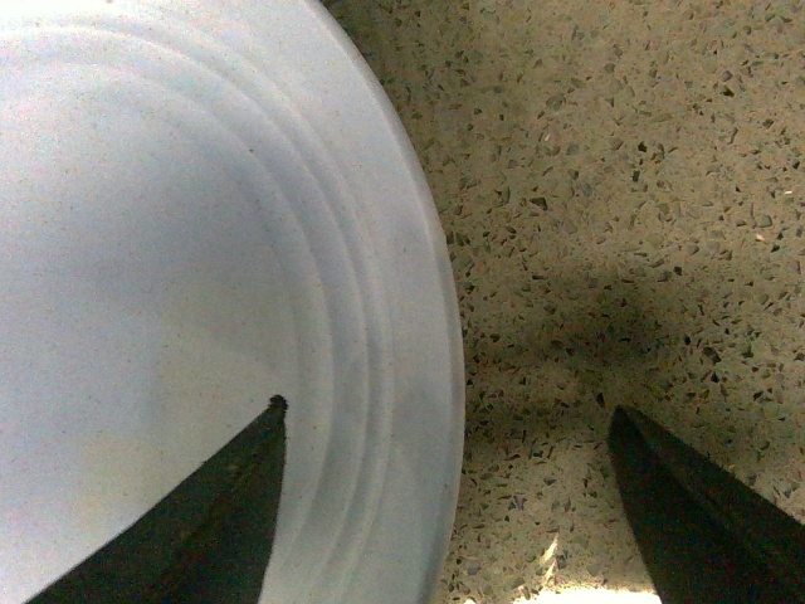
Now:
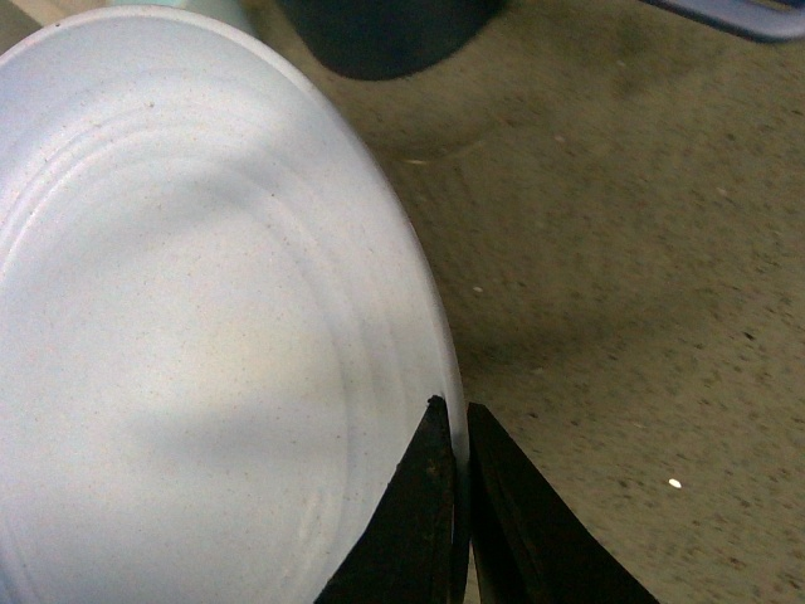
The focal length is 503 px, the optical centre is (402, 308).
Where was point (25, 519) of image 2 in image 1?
out of view
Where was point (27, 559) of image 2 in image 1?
out of view
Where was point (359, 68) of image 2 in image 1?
out of view
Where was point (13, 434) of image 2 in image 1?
out of view
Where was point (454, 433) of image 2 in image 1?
on the gripper
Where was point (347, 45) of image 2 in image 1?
out of view
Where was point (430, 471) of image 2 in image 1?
on the gripper
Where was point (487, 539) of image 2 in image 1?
on the gripper
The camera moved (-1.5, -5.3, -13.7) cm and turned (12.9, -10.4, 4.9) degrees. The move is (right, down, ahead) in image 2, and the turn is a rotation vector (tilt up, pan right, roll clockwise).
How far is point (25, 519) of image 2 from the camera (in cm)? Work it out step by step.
Match in image 1: out of view, so can't triangulate
Estimated depth ≈ 16.2 cm
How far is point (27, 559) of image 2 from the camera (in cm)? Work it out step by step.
Match in image 1: out of view, so can't triangulate
Estimated depth ≈ 16.1 cm
